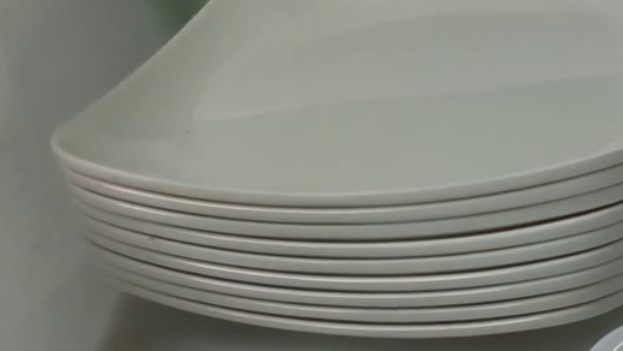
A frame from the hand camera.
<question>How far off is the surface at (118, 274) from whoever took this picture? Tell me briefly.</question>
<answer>About 41.2cm from the camera.</answer>
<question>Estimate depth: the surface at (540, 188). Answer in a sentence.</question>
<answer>The camera is 32.9cm from the surface at (540, 188).</answer>
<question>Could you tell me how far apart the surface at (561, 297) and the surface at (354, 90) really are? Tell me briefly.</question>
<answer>Around 15.9cm, point to point.</answer>
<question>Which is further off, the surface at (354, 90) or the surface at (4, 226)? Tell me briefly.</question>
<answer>the surface at (354, 90)</answer>
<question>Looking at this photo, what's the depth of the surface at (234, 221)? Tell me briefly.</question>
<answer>Estimated at 37.1cm.</answer>
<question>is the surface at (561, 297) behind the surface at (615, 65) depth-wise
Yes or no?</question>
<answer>No</answer>
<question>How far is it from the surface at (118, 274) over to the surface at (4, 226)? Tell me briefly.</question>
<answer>Straight line: 4.1cm.</answer>
